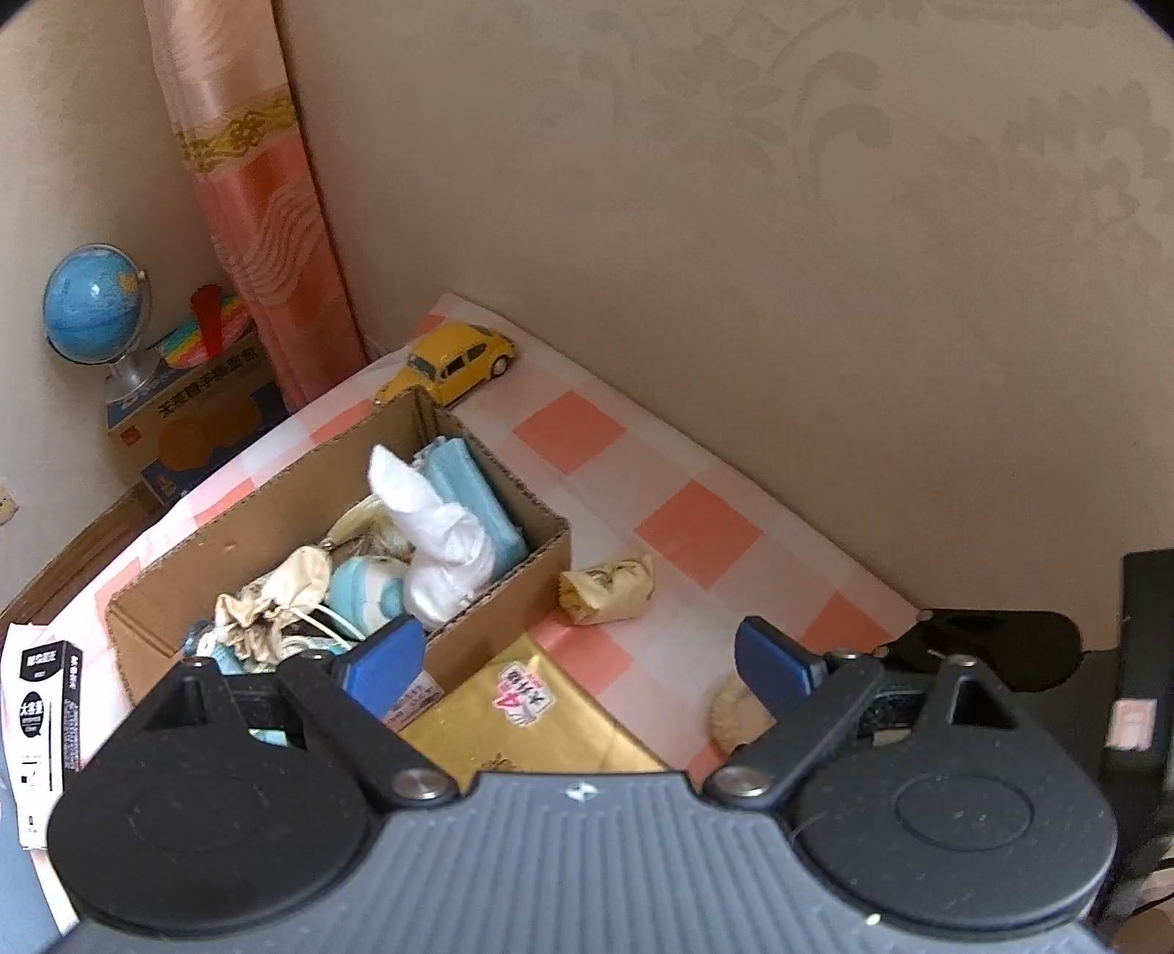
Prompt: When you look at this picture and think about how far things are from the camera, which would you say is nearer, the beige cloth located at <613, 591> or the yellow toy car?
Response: beige cloth

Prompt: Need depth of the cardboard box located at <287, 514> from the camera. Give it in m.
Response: 0.278

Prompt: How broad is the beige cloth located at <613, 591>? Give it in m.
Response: 0.030

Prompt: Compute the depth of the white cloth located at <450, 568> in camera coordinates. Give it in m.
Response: 0.236

